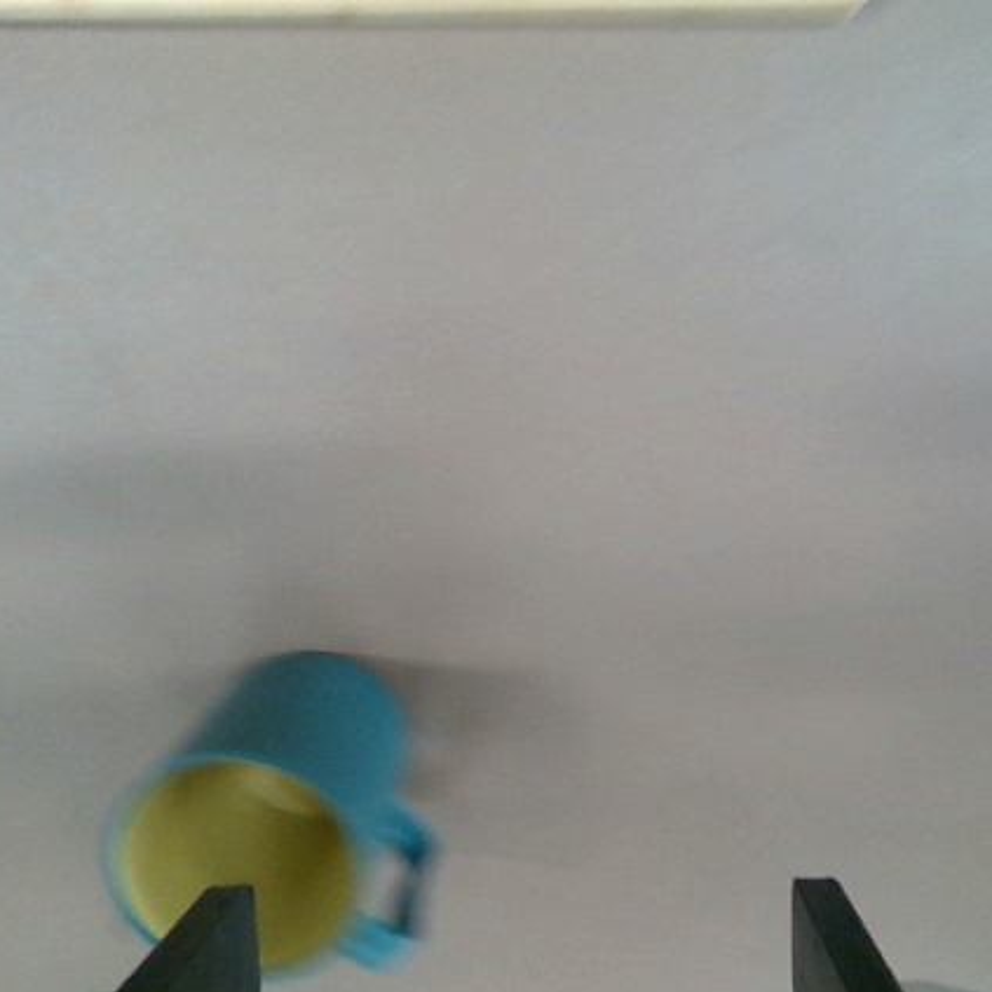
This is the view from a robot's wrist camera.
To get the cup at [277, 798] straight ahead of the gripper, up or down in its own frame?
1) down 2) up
1) down
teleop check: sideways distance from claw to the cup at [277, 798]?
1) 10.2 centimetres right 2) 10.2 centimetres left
2) 10.2 centimetres left
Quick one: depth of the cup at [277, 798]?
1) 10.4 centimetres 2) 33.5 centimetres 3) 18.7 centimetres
2) 33.5 centimetres
